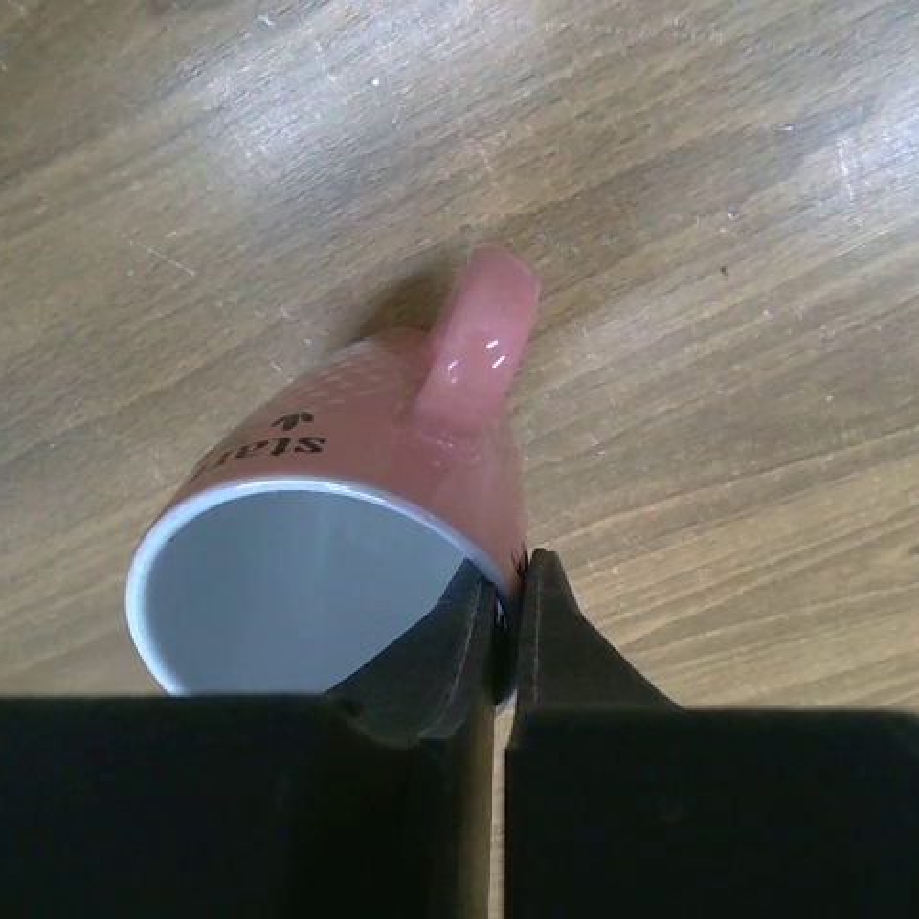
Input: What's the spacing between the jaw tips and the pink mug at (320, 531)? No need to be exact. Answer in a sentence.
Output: Right now, the pink mug at (320, 531) is 4 cm from the gripper tips.
